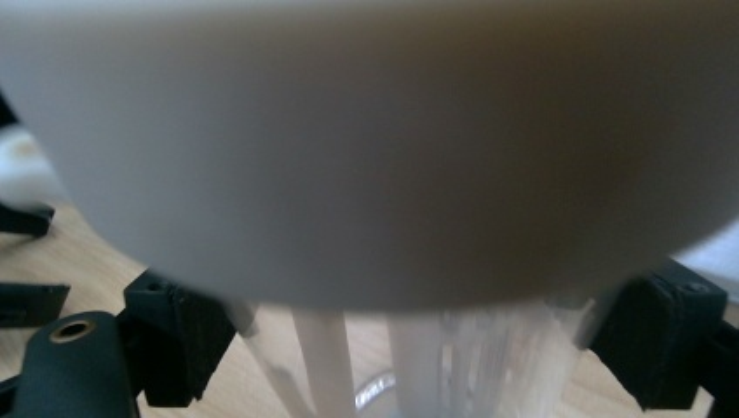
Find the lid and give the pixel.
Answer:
(375, 175)

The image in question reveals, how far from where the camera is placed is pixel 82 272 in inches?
9.50

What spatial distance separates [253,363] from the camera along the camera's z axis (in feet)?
0.59

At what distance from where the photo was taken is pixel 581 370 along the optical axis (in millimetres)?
161

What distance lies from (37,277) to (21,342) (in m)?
0.05

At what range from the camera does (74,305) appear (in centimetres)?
22.1

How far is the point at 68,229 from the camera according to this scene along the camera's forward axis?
278 mm

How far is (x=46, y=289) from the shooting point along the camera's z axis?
0.20m

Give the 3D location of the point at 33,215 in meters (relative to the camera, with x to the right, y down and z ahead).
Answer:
(-0.234, 0.005, 0.263)

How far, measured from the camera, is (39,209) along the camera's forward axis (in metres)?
0.27

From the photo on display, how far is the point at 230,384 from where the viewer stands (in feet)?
0.57

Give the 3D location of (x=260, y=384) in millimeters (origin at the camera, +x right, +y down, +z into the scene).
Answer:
(-49, 80, 171)
